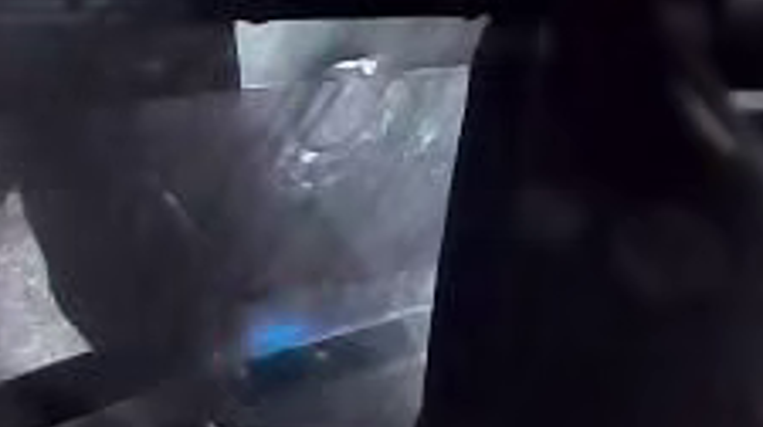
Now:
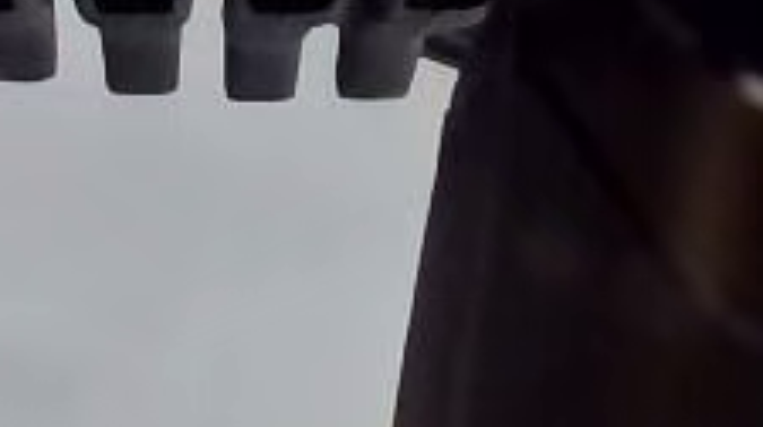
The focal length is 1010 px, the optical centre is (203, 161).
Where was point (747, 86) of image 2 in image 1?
on the gripper
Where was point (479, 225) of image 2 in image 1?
on the gripper
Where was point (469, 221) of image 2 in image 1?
on the gripper
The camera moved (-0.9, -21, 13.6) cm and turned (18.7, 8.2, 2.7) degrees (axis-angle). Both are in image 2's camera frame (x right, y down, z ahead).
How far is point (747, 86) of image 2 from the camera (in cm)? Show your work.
Match in image 1: it moves with the camera, so can't triangulate
Estimated depth ≈ 4.8 cm
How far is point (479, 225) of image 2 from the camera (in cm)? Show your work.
Match in image 1: it moves with the camera, so can't triangulate
Estimated depth ≈ 6.3 cm
